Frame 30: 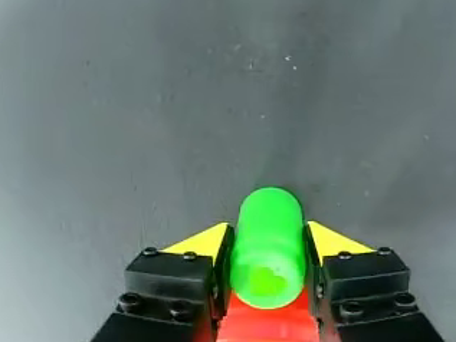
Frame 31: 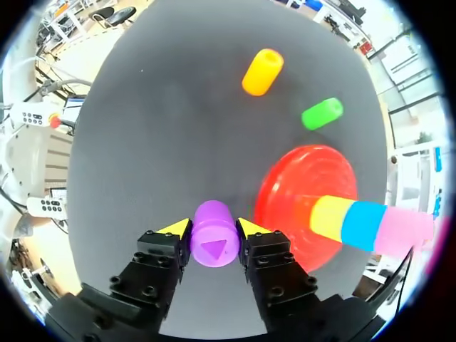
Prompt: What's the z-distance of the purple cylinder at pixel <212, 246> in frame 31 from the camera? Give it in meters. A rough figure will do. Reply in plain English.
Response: The camera is 0.08 metres from the purple cylinder at pixel <212, 246> in frame 31.

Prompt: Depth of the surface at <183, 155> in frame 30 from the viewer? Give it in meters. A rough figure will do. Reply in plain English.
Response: Looks like 0.14 metres.

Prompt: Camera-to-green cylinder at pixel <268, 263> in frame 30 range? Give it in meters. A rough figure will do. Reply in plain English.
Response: Looks like 0.09 metres.

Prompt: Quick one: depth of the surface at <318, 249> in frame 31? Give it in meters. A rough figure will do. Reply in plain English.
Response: Roughly 0.14 metres.

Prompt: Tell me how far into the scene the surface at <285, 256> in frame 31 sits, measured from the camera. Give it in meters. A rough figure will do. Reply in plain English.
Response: It's roughly 0.06 metres from the lens.

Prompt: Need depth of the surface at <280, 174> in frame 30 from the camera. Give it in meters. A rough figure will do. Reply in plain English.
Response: Estimated at 0.14 metres.

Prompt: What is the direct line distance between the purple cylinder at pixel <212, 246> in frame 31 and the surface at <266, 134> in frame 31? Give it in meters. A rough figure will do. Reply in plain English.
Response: It's about 0.13 metres.

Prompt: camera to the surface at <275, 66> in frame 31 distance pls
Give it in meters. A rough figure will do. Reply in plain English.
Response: Its depth is about 0.11 metres.

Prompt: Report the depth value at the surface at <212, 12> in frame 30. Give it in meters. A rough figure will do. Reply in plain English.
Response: Roughly 0.13 metres from the viewpoint.

